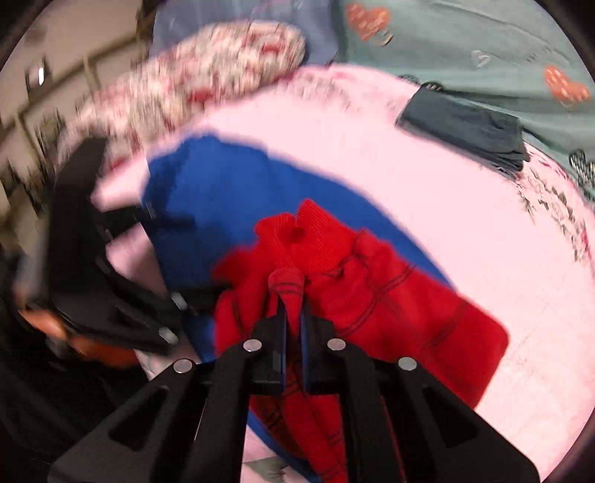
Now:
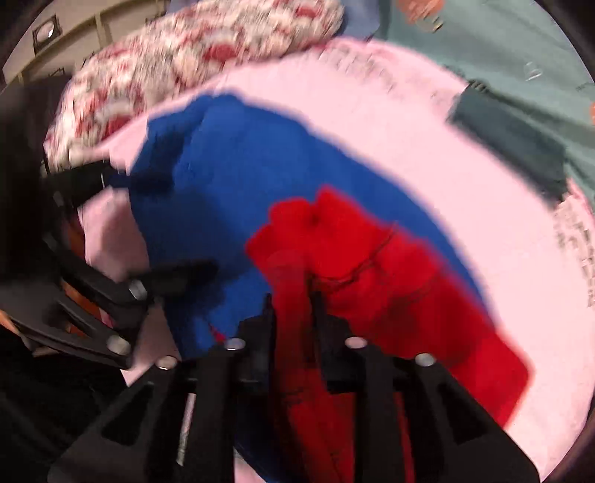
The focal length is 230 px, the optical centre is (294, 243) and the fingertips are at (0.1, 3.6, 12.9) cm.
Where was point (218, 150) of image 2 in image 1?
[207, 184]
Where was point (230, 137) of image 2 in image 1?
[214, 172]
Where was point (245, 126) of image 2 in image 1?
[225, 161]
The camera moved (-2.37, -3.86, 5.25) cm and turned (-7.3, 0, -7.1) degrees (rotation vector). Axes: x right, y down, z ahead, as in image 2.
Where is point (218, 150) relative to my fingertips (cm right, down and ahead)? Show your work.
Same point in image 1: (207, 184)
Lens distortion: too large to triangulate
Depth by eye ≈ 18.9 cm
Right of the camera ≈ -6.9 cm
Down from the camera ≈ -8.4 cm
From the fingertips = (right, down, depth) − fingertips = (-6.9, -8.4, 18.9) − (0.1, 3.6, 12.9) = (-7.0, -12.0, 6.0) cm
Between the fingers? no
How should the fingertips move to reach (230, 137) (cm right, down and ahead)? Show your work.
Same point in image 1: (214, 172)
Lens distortion: too large to triangulate
Depth by eye ≈ 19.0 cm
Right of the camera ≈ -5.9 cm
Down from the camera ≈ -9.8 cm
From the fingertips = (right, down, depth) − fingertips = (-5.9, -9.8, 19.0) − (0.1, 3.6, 12.9) = (-6.0, -13.4, 6.1) cm
Between the fingers? no
